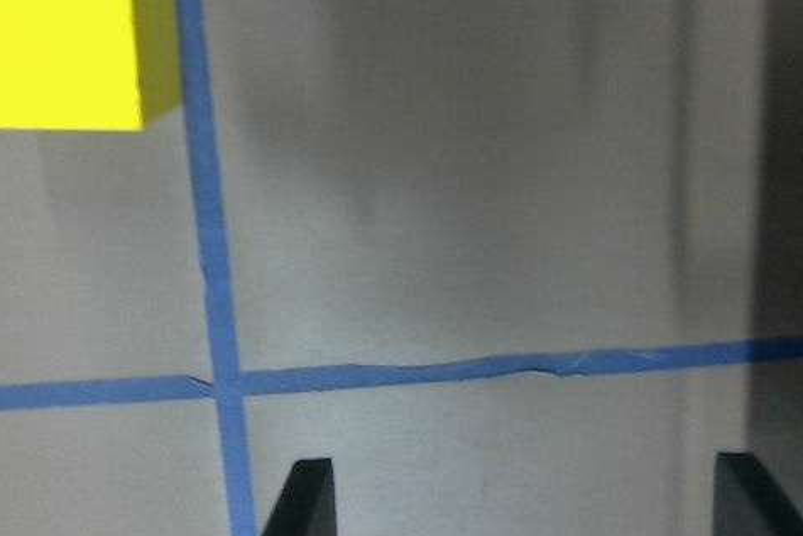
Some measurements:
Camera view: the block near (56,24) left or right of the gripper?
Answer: Left.
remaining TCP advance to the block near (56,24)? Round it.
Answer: 0.06 metres.
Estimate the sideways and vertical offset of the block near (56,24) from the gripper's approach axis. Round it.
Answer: 0.12 metres to the left; 0.10 metres up.
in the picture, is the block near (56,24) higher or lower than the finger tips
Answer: Higher.
